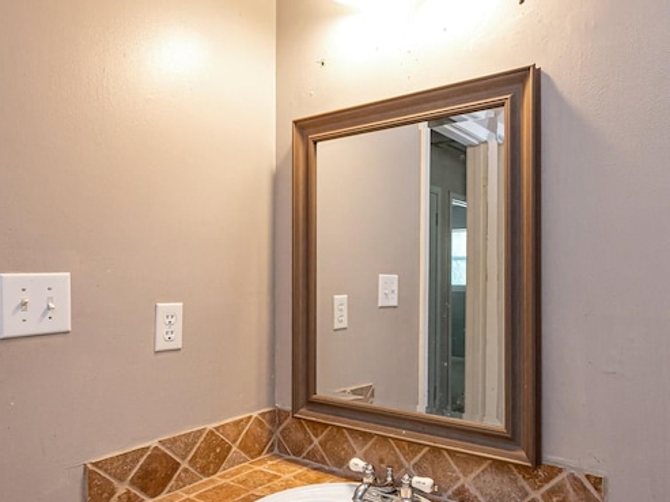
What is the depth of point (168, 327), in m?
1.31
